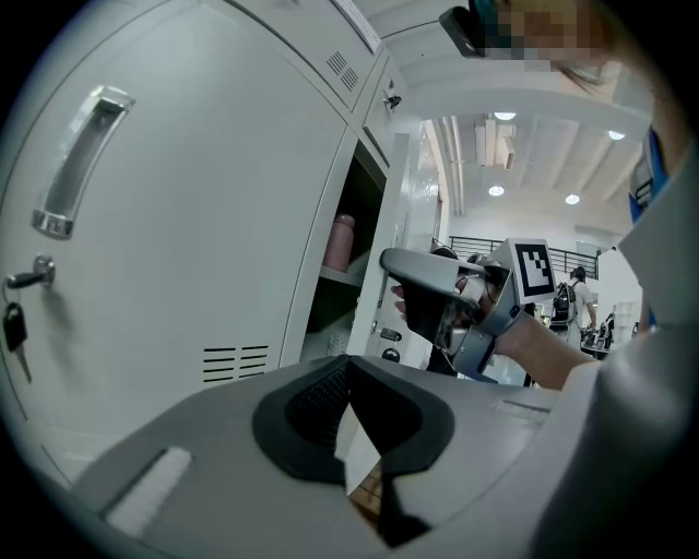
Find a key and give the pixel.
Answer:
[13,329]

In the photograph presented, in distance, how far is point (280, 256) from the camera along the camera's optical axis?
16.0cm

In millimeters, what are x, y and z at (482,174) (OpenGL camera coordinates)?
(4403, 3460, -4078)

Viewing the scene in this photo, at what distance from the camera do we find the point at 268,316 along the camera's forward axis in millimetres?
159

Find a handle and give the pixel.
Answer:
(82, 164)

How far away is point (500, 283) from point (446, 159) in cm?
563.7

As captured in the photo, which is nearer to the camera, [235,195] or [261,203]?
[235,195]

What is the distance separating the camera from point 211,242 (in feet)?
0.351

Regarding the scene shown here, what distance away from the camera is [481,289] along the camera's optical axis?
0.443ft

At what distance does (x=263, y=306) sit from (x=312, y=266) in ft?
0.242

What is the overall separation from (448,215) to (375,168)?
269.96 inches

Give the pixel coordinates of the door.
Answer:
(413, 198)

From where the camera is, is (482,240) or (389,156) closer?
(389,156)

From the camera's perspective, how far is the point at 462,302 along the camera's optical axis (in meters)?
0.152

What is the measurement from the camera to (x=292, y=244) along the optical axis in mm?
170

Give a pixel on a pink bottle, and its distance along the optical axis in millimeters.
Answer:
(340, 244), 360 millimeters

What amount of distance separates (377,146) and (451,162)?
18.561ft

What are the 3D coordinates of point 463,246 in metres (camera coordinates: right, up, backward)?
(4.417, 1.228, -5.626)

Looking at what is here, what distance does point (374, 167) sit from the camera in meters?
0.285

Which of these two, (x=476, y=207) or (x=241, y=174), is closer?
(x=241, y=174)

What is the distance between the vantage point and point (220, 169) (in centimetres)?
9.9
